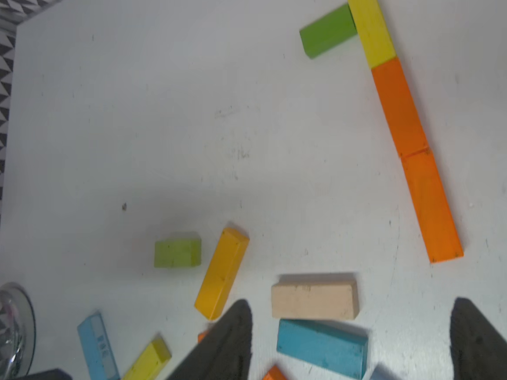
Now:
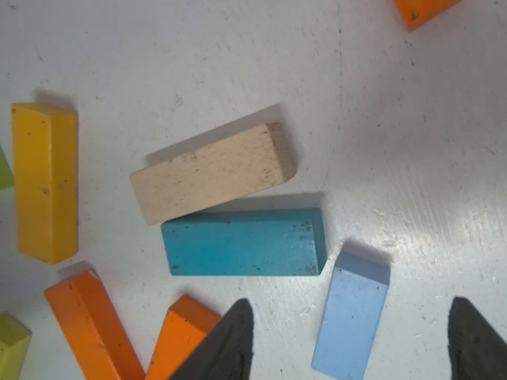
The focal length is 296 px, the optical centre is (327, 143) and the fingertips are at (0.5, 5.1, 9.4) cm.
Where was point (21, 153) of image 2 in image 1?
[217, 254]
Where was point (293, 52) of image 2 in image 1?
[371, 249]
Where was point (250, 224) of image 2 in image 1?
[328, 336]
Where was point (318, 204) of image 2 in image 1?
[367, 336]
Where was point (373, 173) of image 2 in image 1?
[402, 328]
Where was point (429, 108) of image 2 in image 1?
[437, 303]
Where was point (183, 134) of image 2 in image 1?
[303, 270]
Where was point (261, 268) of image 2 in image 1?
[328, 365]
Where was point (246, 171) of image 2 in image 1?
[334, 306]
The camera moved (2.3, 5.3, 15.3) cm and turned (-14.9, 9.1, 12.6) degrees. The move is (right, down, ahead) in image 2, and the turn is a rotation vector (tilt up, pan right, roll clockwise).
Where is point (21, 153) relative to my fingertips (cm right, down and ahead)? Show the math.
Match in image 1: (217, 254)
Lens distortion: small
Without the rotation = (217, 254) rotated by (14.9, -9.1, -12.6) degrees = (189, 203)
Shift in x = 189 - 21 = 168 px
Pixels from centre = 189 - 327 = -138 px
Depth = (focal length · move right - pixels from centre · move ahead) / shift = (296 · 2.3 - (-138) · 15.3) / 168 = (680.8 - (-2111.4)) / 168 = 2792.2 / 168 = 16.6 cm
Right of the camera ≈ -17.3 cm
Down from the camera ≈ 0.5 cm
From the fingertips = (right, down, depth) - fingertips = (-17.3, 0.5, 16.6) - (0.5, 5.1, 9.4) = (-17.8, -4.6, 7.2) cm
Between the fingers? no
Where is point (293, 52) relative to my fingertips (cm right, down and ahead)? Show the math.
Match in image 1: (371, 249)
Lens distortion: small, but non-square pixels can throw off triangulation
Depth by eye ≈ 14.0 cm
Right of the camera ≈ -1.6 cm
Down from the camera ≈ -4.1 cm
From the fingertips = (right, down, depth) - fingertips = (-1.6, -4.1, 14.0) - (0.5, 5.1, 9.4) = (-2.1, -9.2, 4.6) cm
Between the fingers? no
